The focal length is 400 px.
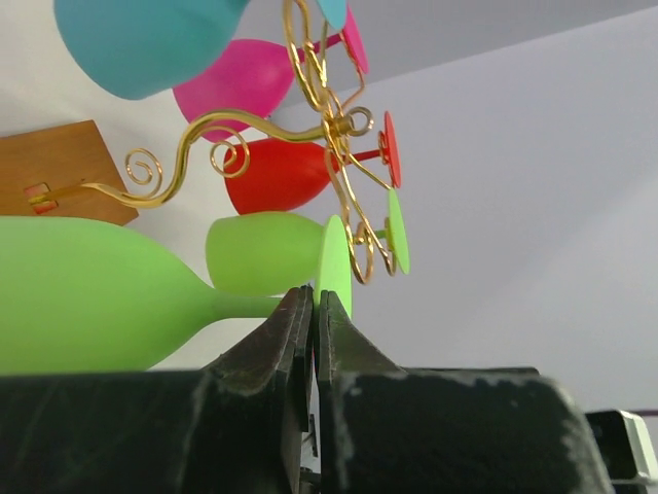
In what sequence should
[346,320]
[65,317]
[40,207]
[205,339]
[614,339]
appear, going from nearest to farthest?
1. [346,320]
2. [65,317]
3. [40,207]
4. [205,339]
5. [614,339]

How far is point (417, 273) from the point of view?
87.5cm

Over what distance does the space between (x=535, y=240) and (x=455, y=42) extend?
1.419 ft

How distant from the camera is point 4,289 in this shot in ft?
0.47

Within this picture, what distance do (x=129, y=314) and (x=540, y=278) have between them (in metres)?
0.82

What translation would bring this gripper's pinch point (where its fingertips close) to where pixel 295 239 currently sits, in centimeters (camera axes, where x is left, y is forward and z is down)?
(2.8, 19.8, -2.6)

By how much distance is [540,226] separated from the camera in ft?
2.67

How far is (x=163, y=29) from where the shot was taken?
244 mm

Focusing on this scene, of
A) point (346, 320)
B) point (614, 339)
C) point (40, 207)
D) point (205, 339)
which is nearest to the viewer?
point (346, 320)

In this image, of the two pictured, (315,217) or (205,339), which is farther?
(315,217)

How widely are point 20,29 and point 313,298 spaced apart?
0.48 m

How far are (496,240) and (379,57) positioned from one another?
453mm

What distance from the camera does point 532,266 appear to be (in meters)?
0.81

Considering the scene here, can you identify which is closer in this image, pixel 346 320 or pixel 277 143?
pixel 346 320

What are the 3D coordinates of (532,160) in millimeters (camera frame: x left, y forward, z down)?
(-408, 821, -187)

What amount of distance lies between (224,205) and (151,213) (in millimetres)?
183

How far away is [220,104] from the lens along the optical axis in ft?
1.20

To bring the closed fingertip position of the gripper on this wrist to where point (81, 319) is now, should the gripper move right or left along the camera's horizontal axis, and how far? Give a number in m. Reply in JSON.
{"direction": "left", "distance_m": 0.089}

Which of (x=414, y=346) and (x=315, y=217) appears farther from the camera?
(x=315, y=217)

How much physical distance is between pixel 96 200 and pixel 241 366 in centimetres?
44.5

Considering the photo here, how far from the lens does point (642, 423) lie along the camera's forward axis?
26.0 cm

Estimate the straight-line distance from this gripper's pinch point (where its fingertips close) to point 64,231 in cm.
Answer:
10.8

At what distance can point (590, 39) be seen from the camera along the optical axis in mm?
796

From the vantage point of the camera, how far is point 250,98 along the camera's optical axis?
14.46 inches

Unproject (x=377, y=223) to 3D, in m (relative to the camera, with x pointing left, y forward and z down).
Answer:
(-0.099, 0.899, -0.060)

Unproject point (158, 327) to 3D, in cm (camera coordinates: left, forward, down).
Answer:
(7.0, 16.0, 3.1)

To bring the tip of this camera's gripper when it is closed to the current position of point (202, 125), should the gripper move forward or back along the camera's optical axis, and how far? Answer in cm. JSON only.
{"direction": "forward", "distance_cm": 16.3}
